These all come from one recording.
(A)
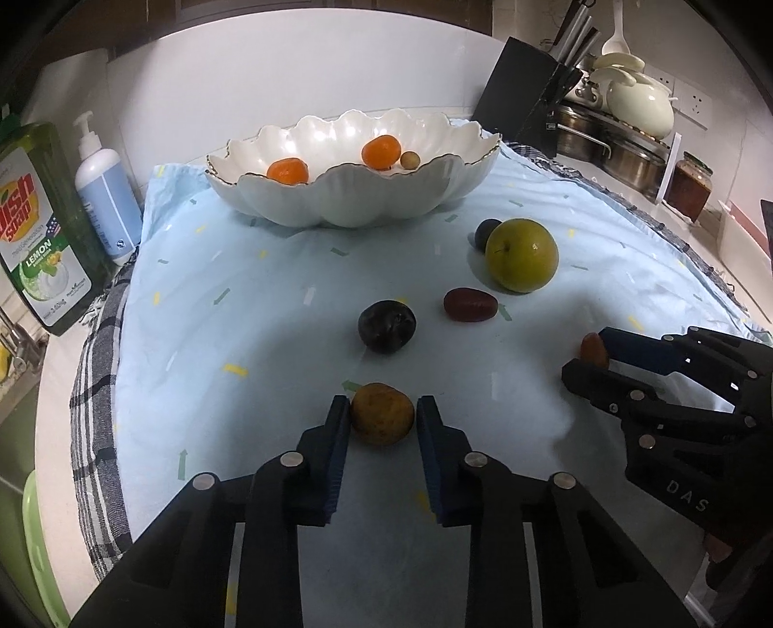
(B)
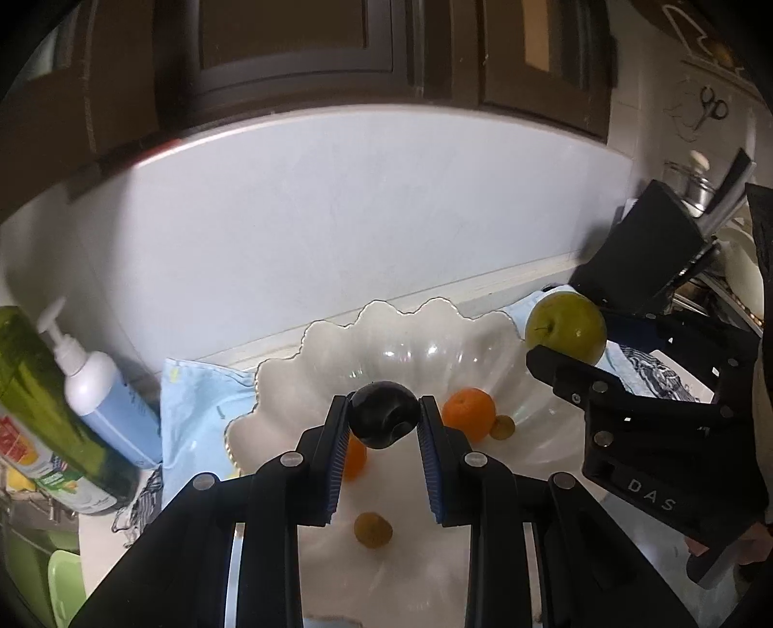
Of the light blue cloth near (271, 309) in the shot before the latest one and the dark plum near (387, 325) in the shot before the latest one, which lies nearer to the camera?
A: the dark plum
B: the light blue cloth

A

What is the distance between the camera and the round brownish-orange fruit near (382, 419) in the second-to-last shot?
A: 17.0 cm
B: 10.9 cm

B

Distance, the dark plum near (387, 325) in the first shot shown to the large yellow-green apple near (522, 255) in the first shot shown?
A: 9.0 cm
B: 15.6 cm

A

